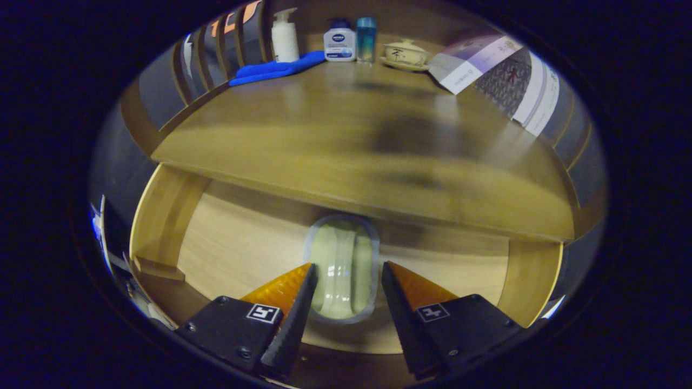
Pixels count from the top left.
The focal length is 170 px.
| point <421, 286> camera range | 8.9 centimeters. |
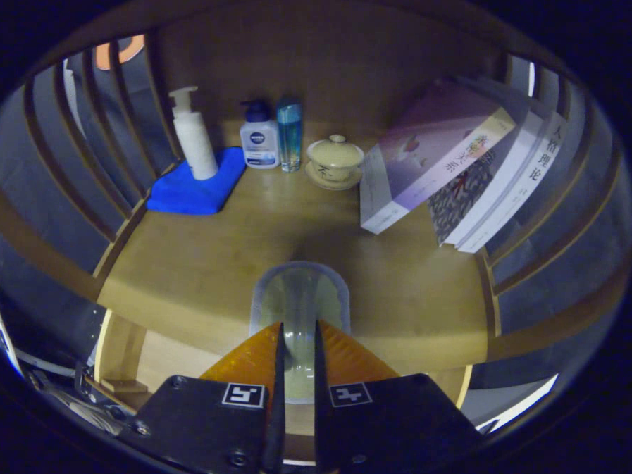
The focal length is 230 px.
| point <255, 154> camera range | 33.2 centimeters. |
